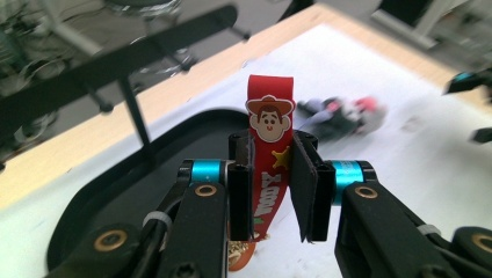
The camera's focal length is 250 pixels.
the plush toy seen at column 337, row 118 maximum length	12.4 cm
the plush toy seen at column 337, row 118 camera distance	36.7 cm
